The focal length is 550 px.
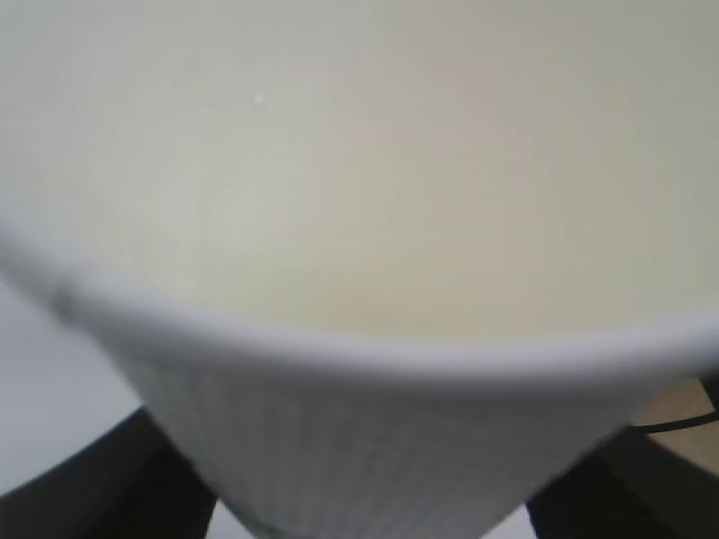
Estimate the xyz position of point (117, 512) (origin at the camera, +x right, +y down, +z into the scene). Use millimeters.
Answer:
(-29, 31, 67)

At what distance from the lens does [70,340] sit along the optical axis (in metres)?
0.320

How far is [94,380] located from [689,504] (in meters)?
0.302

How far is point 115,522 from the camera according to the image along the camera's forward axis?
6.6 cm

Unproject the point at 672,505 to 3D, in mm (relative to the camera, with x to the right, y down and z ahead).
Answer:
(37, 30, 66)

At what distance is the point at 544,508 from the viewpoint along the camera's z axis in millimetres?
97

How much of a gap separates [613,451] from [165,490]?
0.216 ft

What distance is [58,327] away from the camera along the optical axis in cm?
32.6

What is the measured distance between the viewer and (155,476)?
7.9 centimetres

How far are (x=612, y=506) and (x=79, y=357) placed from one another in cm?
30.8

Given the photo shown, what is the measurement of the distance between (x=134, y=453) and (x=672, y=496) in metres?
0.072

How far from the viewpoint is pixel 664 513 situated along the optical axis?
0.064 meters

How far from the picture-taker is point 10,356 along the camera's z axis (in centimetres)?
31.0

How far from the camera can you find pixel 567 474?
0.086 m

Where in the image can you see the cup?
[371, 225]
